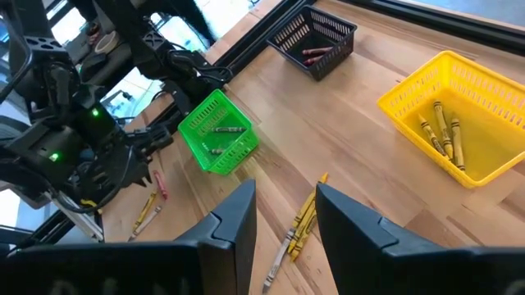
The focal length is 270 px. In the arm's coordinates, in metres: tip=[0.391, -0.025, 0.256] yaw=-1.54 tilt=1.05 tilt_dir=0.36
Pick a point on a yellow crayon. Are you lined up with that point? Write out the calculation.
Yellow crayon: pixel (438, 107)
Spot straight below the gripper: (389, 280)
Offset right in the image ≈ 0.113 m
Offset up in the image ≈ 0.201 m
Image right, in the arm's axes = (cos(yaw), sin(yaw)) = (cos(-1.54), sin(-1.54)) = (0.031, -1.000)
Image up, in the arm's axes = (-sin(yaw), cos(yaw)) = (1.000, 0.031)
Move = offset right × image right + offset up × image up = 0.113 × (0.031, -1.000) + 0.201 × (1.000, 0.031) = (0.205, -0.107) m
Goal = tip + move = (0.391, -0.025) + (0.205, -0.107) = (0.596, -0.132) m
Distance to move = √(0.205² + (-0.107)²) = 0.231 m
Lined up (within 0.02 m)? 0.231 ≥ 0.02, so no
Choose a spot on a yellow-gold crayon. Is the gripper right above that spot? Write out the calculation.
Yellow-gold crayon: pixel (454, 123)
Spot straight below the gripper: (389, 280)
Offset right in the image ≈ 0.122 m
Offset up in the image ≈ 0.172 m
Image right, in the arm's axes = (cos(yaw), sin(yaw)) = (cos(-1.54), sin(-1.54)) = (0.031, -1.000)
Image up, in the arm's axes = (-sin(yaw), cos(yaw)) = (1.000, 0.031)
Move = offset right × image right + offset up × image up = 0.122 × (0.031, -1.000) + 0.172 × (1.000, 0.031) = (0.176, -0.117) m
Goal = tip + move = (0.391, -0.025) + (0.176, -0.117) = (0.567, -0.142) m
Distance to move = √(0.176² + (-0.117)²) = 0.211 m
Lined up (within 0.02 m)? 0.211 ≥ 0.02, so no
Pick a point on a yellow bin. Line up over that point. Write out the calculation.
Yellow bin: pixel (481, 97)
Spot straight below the gripper: (389, 280)
Offset right in the image ≈ 0.157 m
Offset up in the image ≈ 0.189 m
Image right, in the arm's axes = (cos(yaw), sin(yaw)) = (cos(-1.54), sin(-1.54)) = (0.031, -1.000)
Image up, in the arm's axes = (-sin(yaw), cos(yaw)) = (1.000, 0.031)
Move = offset right × image right + offset up × image up = 0.157 × (0.031, -1.000) + 0.189 × (1.000, 0.031) = (0.194, -0.151) m
Goal = tip + move = (0.391, -0.025) + (0.194, -0.151) = (0.585, -0.176) m
Distance to move = √(0.194² + (-0.151)²) = 0.246 m
Lined up already (within 0.02 m)? 0.246 ≥ 0.02, so no
